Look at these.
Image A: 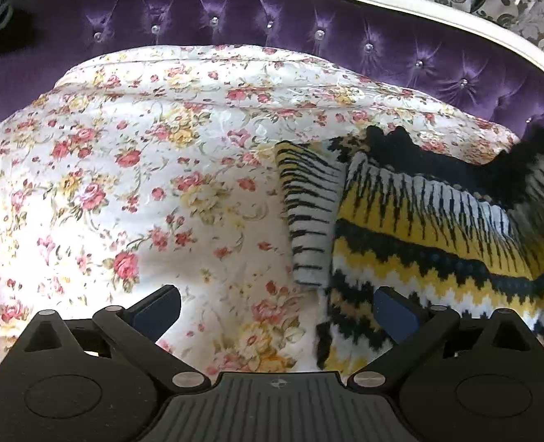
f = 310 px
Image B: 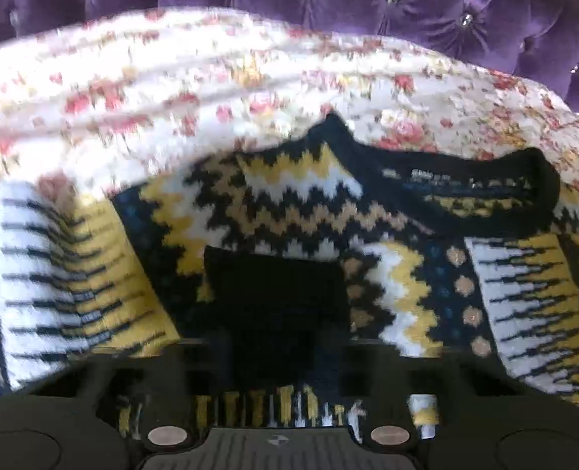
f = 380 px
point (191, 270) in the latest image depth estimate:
16.8 cm
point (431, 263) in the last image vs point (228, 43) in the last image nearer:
Point (431, 263) in the last image
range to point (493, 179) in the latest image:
24.1 cm
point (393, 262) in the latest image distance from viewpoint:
18.2 cm
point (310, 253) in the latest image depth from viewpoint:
18.3 cm
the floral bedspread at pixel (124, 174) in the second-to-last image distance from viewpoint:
23.7 cm
